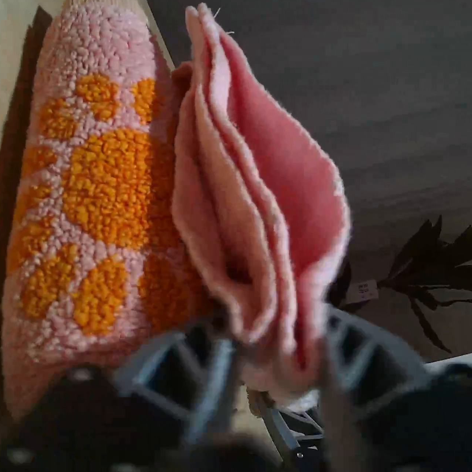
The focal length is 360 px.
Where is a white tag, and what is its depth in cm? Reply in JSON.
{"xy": [363, 290], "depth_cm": 134.5}
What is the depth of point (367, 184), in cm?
129.8
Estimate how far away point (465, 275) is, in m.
1.27
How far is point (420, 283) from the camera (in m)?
1.32
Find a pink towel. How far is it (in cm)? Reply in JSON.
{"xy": [101, 273], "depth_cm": 9.6}
